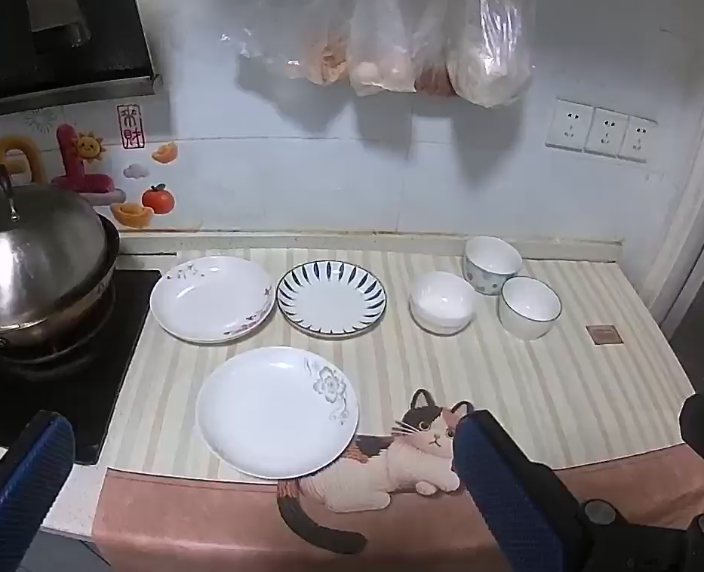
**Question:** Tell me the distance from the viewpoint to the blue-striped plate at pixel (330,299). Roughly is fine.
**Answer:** Maybe 82 cm.

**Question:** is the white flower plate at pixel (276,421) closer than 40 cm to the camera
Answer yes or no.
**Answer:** no

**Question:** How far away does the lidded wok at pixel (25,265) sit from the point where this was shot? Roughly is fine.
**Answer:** That's 50 cm.

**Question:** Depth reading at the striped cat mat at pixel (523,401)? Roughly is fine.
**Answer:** It's roughly 69 cm from the lens.

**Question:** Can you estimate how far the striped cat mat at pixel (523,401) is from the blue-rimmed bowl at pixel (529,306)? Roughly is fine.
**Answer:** Close to 19 cm.

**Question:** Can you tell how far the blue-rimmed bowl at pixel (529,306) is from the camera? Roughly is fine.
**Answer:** The blue-rimmed bowl at pixel (529,306) sits about 82 cm away.

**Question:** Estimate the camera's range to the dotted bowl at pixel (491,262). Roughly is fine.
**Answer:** Approximately 88 cm.

